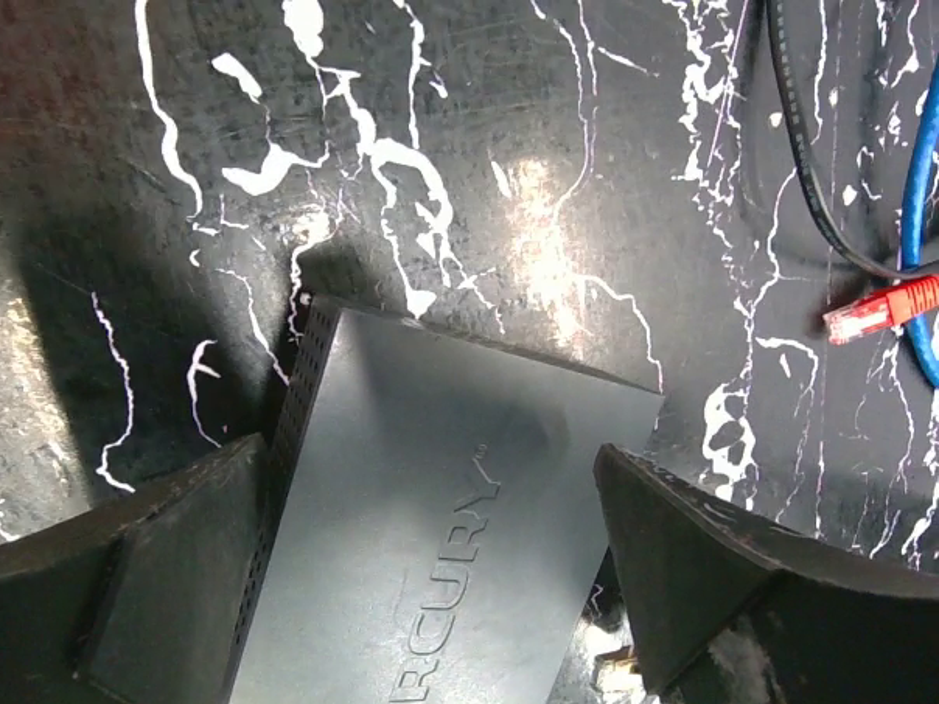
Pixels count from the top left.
In the left-right direction, how far is the red plug seen at (x=888, y=306) from the fingers? Report lengths in inches.
=> Right 6.6 inches
How far must the end effector move forward until its tips are level with the red plug seen at (x=888, y=306)? Report lengths in inches.
=> 3.3 inches
